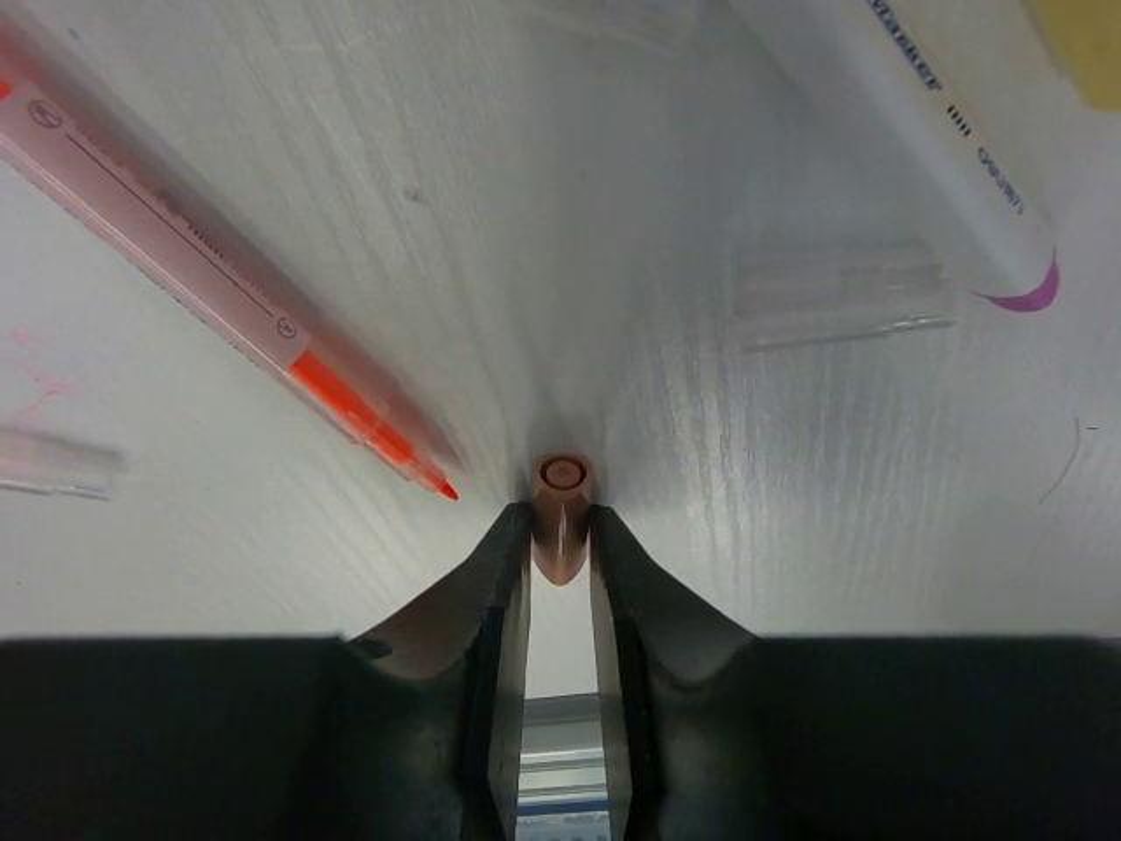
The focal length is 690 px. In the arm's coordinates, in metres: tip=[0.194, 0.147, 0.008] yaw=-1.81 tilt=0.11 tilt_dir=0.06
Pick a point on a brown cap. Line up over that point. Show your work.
Brown cap: at (561, 479)
Spot straight below the gripper: (559, 517)
Offset right in the image ≈ 0.001 m
Offset up in the image ≈ 0.015 m
Image right, in the arm's axes = (cos(yaw), sin(yaw)) = (cos(-1.81), sin(-1.81)) = (-0.237, -0.972)
Image up, in the arm's axes = (-sin(yaw), cos(yaw)) = (0.972, -0.237)
Move = offset right × image right + offset up × image up = 0.001 × (-0.237, -0.972) + 0.015 × (0.972, -0.237) = (0.014, -0.005) m
Target = tip + move = (0.194, 0.147) + (0.014, -0.005) = (0.208, 0.142) m
Distance to move = √(0.014² + (-0.005)²) = 0.015 m
Lined up already (within 0.02 m)? 0.015 < 0.02, so yes
